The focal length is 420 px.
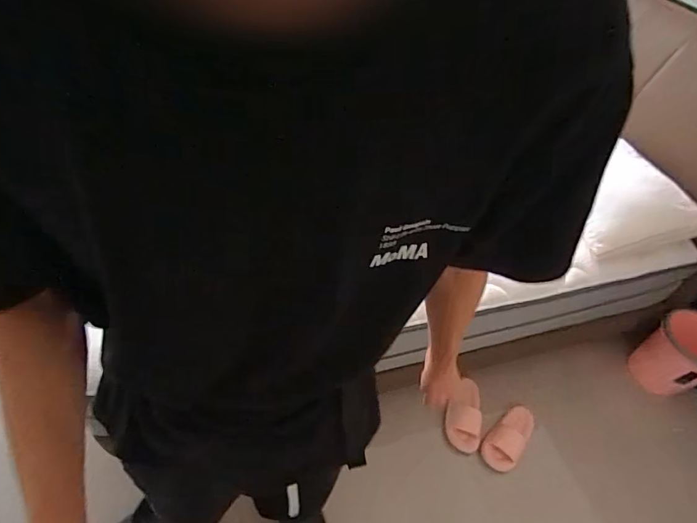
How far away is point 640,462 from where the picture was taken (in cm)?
171.2

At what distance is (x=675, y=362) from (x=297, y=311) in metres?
1.706

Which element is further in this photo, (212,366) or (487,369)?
(487,369)

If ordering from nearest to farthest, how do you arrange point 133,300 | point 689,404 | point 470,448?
1. point 133,300
2. point 470,448
3. point 689,404

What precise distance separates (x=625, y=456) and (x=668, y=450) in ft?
0.470

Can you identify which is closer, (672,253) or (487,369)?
(672,253)

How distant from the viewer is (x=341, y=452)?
53.6 cm

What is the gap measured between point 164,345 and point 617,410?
6.294ft

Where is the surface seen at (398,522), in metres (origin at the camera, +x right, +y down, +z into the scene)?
(0.190, 1.039, 1.706)

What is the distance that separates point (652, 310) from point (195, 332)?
1.880 meters

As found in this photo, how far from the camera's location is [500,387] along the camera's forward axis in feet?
6.458

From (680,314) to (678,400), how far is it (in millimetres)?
339

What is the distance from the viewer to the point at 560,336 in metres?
1.944

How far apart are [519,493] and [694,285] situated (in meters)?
1.054

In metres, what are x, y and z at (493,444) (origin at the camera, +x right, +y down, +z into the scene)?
(0.481, 0.615, 1.468)

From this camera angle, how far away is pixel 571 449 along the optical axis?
6.034 ft

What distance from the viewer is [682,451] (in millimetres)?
1658

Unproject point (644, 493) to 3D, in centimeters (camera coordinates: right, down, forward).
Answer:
(110.5, 87.1, 168.6)

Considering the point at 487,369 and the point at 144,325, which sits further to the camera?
the point at 487,369

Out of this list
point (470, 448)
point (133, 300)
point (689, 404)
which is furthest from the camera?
point (689, 404)

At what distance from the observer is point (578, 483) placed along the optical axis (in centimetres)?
182.2

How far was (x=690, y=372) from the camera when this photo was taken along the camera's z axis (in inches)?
63.59

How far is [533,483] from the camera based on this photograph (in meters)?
1.834
